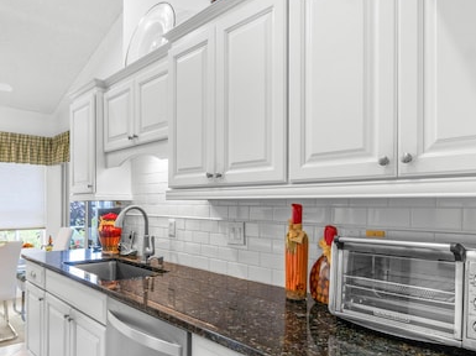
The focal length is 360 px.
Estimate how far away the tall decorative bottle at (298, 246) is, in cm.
144.4
